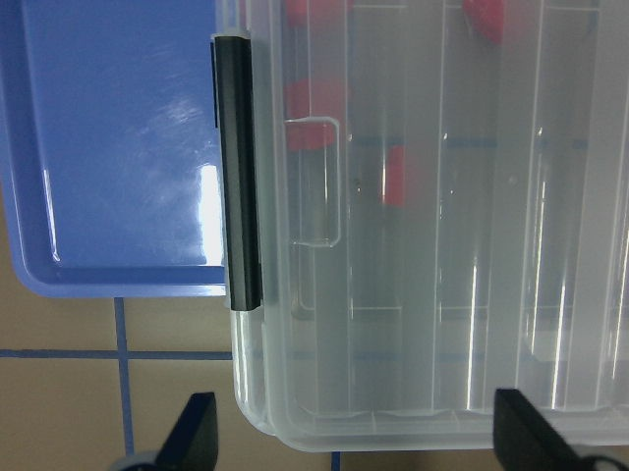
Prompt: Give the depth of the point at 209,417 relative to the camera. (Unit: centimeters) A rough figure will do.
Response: 14

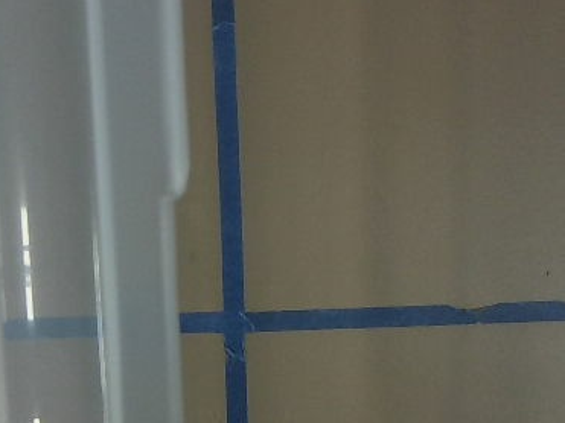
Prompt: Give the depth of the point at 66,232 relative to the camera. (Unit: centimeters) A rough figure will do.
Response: 33

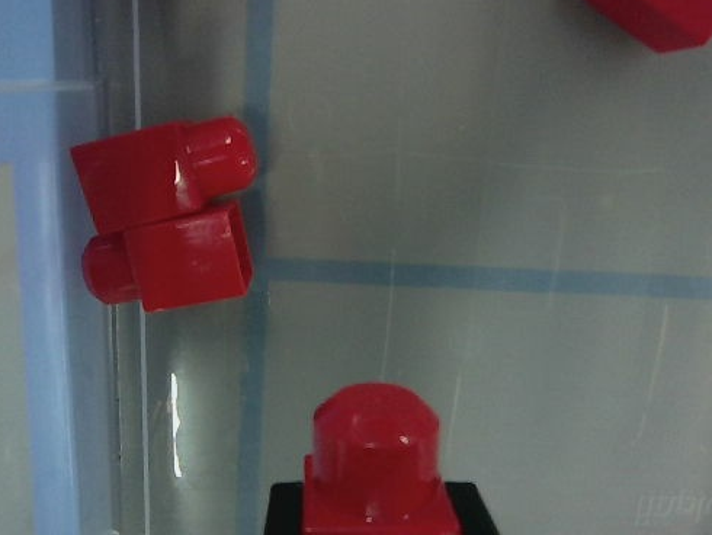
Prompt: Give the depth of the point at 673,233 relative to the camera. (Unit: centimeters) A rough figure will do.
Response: 29

